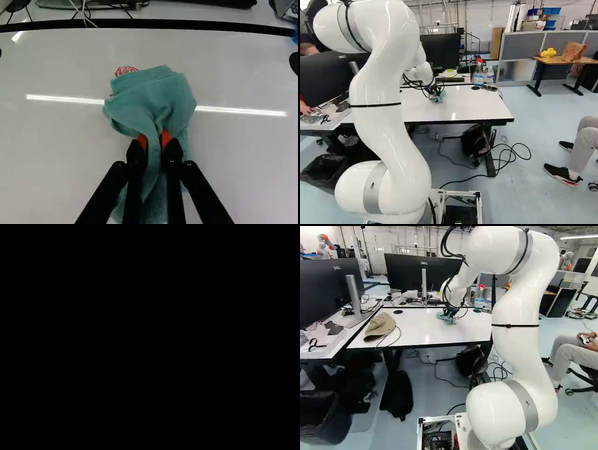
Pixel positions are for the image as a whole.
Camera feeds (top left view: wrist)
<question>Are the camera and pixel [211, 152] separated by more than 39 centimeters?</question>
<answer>No.</answer>
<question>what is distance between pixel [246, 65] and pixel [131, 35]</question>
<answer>29 centimeters.</answer>
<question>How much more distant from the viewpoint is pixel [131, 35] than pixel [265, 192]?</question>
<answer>10 centimeters.</answer>
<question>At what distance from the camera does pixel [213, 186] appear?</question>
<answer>19 centimeters.</answer>
